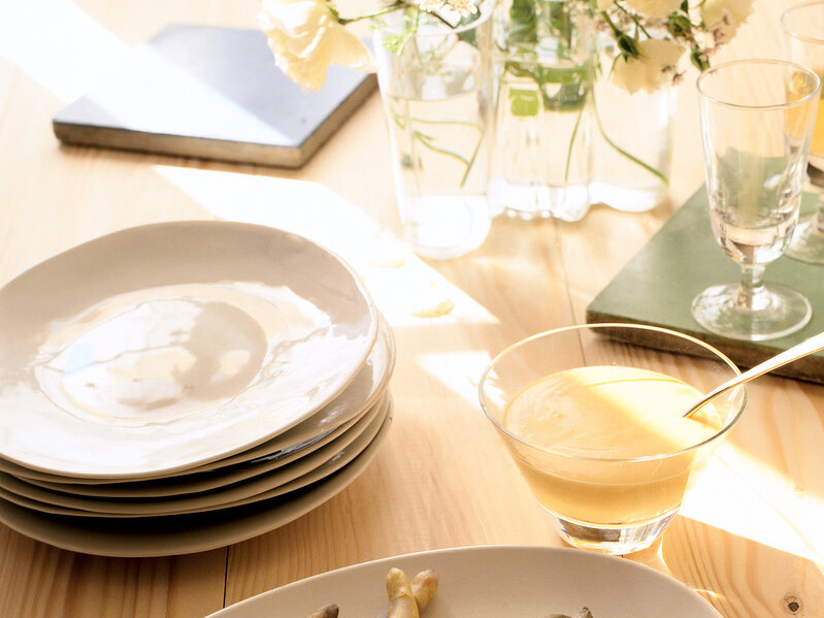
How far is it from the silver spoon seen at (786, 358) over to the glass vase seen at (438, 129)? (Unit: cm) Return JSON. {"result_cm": 29.3}
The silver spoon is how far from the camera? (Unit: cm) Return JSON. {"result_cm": 79.7}
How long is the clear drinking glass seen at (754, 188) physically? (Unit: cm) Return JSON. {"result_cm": 14.2}
